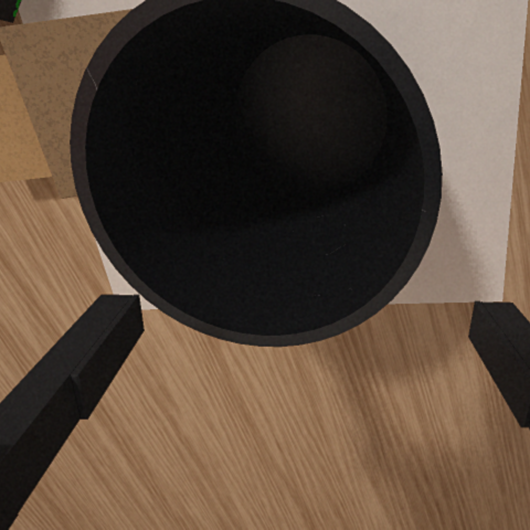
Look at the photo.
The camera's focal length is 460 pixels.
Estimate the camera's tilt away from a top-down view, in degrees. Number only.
30
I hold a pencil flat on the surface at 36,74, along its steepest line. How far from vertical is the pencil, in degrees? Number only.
72
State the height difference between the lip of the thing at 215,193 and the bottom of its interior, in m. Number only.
0.119
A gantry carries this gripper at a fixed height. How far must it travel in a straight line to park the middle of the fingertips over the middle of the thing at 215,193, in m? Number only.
0.029
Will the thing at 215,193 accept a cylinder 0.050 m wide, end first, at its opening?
yes
